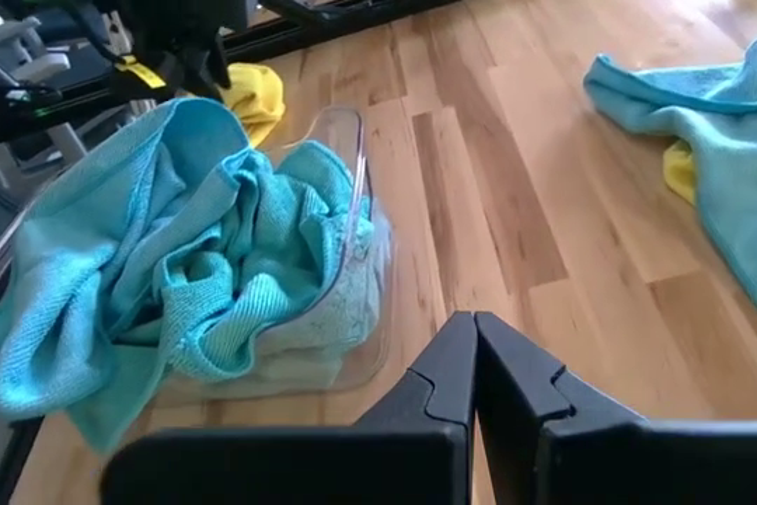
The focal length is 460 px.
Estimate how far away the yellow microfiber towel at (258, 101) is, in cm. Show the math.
True size ≈ 8.0 cm
Edge pixels: (233, 63), (275, 126)
Apparent size = √((275 − 233)² + (126 − 63)²) = 76 px
Distance from the camera = focal length × true size ÷ apparent size = 460 × 8.0 ÷ 76 = 48.4 cm
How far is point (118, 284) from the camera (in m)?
0.262
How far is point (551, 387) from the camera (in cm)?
6.8
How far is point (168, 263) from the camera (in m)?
0.244
